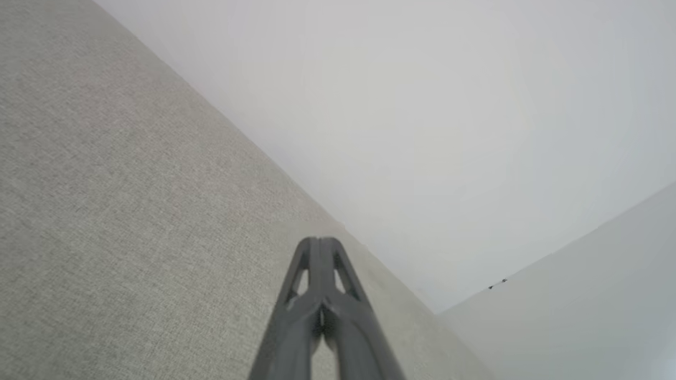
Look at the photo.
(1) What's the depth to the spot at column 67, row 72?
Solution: Close to 11.0 in.
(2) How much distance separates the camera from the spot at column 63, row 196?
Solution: Looks like 8.1 in.
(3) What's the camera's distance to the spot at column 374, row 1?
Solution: The camera is 22.1 in from the spot at column 374, row 1.
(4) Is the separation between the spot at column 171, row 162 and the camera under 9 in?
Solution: nope
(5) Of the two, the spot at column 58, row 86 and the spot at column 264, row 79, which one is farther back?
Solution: The spot at column 264, row 79.
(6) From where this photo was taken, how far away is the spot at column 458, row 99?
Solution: 25.6 in from the camera.
